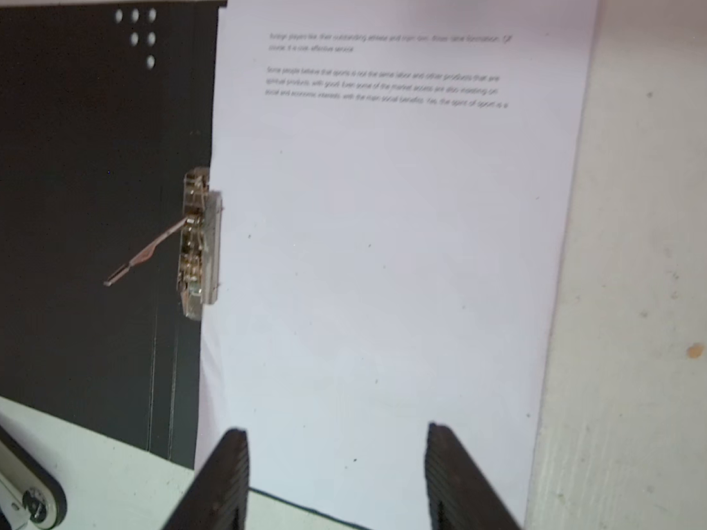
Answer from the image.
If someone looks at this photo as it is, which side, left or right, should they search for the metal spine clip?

Left

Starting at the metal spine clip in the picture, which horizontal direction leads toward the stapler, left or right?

Left

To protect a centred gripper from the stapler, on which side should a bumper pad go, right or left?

Left

